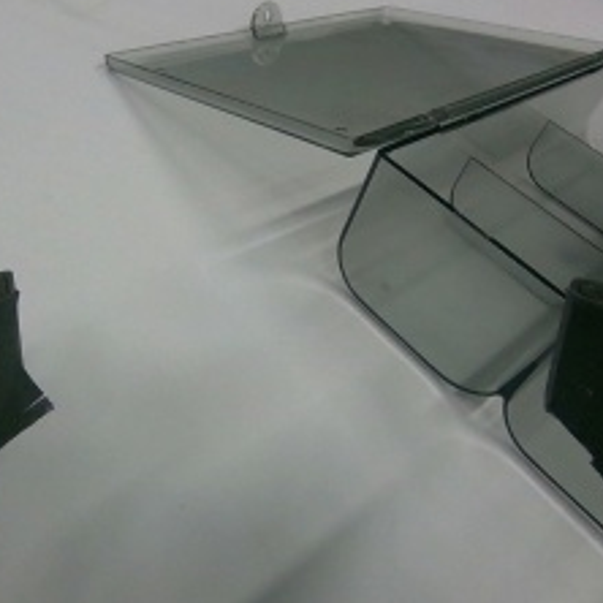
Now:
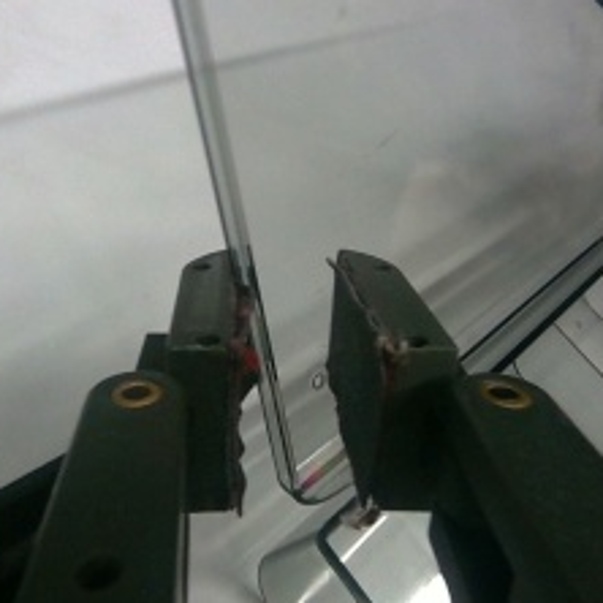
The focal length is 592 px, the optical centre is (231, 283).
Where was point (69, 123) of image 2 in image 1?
[155, 32]
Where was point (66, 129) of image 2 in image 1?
[153, 35]
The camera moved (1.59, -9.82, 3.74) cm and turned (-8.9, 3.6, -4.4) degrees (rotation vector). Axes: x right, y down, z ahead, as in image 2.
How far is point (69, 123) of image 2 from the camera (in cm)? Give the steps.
Match in image 1: (155, 32)
Lens distortion: small
Without the rotation = (155, 32) rotated by (8.9, -3.6, 4.4) degrees = (134, -96)
Shift in y = -96 - 123 = -219 px
Pixels from centre = -96 - 283 = -379 px
Depth = (focal length × move down - pixels from centre × move ahead) / shift = (592 × (-9.82) - (-379) × 3.74) / (-219) = (-5813.44 - (-1417.46)) / (-219) = -4395.98 / (-219) = 20.1 cm
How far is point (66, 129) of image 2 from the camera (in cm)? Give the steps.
Match in image 1: (153, 35)
Lens distortion: small
Without the rotation = (153, 35) rotated by (8.9, -3.6, 4.4) degrees = (131, -92)
Shift in y = -92 - 129 = -221 px
Pixels from centre = -92 - 283 = -375 px
Depth = (focal length × move down - pixels from centre × move ahead) / shift = (592 × (-9.82) - (-375) × 3.74) / (-221) = (-5813.44 - (-1402.5)) / (-221) = -4410.94 / (-221) = 20.0 cm
